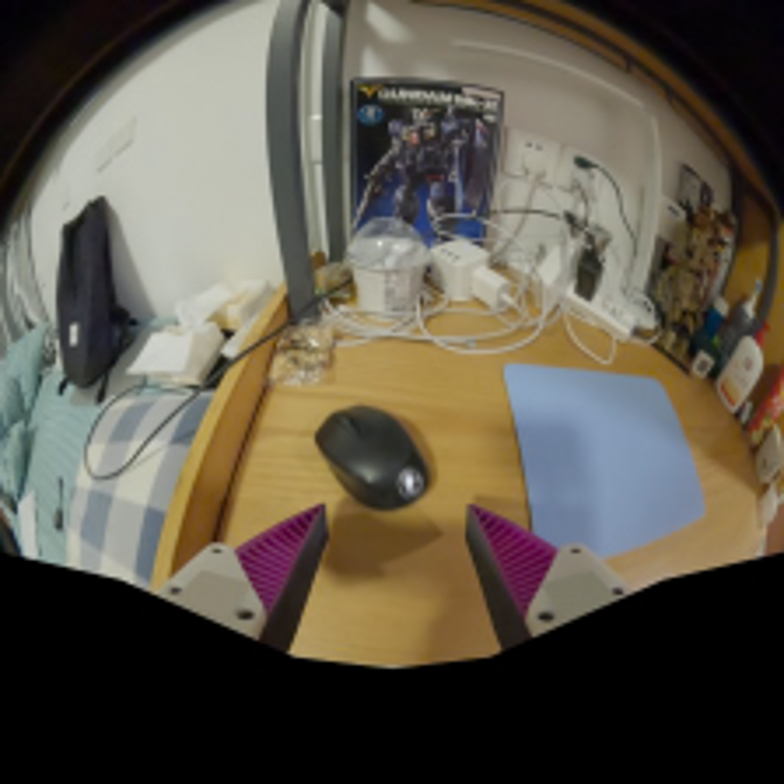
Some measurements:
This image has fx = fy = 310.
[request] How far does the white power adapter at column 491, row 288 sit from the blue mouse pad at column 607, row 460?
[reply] 24.3 centimetres
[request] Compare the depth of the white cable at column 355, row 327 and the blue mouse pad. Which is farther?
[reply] the white cable
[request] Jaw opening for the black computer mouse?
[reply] 5.8 centimetres
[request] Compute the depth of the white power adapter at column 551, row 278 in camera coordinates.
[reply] 32.4 centimetres
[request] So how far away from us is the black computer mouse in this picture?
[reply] 20.7 centimetres
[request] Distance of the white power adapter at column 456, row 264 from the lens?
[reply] 35.1 centimetres
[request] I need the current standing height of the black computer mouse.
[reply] 3.7 centimetres
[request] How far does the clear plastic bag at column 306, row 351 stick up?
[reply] 2.5 centimetres
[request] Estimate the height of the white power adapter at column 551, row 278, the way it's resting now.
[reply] 8.8 centimetres
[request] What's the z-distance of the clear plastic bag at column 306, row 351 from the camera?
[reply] 30.3 centimetres
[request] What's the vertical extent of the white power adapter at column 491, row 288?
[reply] 4.6 centimetres
